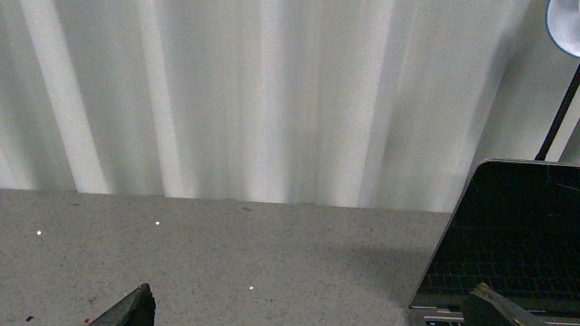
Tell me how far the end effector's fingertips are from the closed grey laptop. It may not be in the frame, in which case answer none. none
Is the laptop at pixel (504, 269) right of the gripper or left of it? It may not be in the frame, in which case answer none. Right
